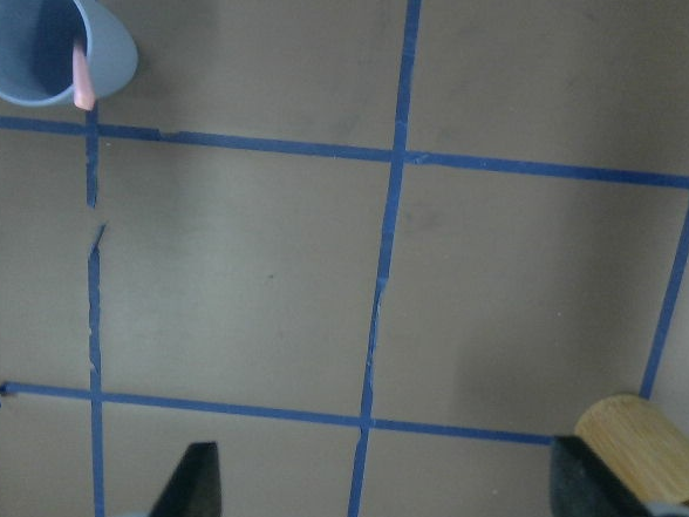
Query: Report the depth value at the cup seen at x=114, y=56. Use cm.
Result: 36.1 centimeters
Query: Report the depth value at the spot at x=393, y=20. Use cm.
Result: 40.6 centimeters
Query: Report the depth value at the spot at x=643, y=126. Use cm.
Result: 41.9 centimeters
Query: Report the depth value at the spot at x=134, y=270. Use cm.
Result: 46.4 centimeters
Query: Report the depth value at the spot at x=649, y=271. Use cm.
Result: 44.9 centimeters
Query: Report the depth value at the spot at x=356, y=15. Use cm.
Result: 40.6 centimeters
